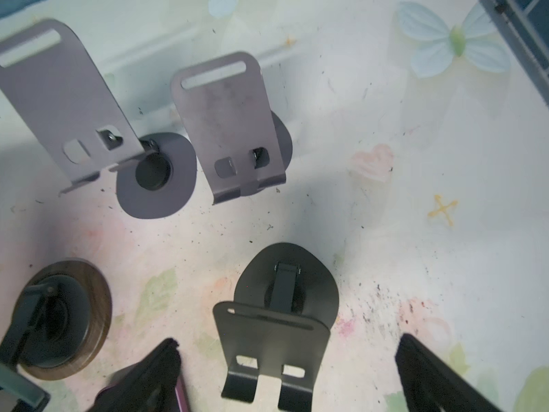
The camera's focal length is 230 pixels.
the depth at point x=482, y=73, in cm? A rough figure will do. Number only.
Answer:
21
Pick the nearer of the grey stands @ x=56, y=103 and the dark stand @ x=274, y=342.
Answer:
dark stand
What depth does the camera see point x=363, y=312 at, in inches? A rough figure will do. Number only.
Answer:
7
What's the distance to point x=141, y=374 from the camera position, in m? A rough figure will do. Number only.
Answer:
0.07
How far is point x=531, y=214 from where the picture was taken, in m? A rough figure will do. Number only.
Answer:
0.18
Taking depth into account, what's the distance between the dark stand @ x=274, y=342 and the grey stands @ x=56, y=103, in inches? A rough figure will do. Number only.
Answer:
8
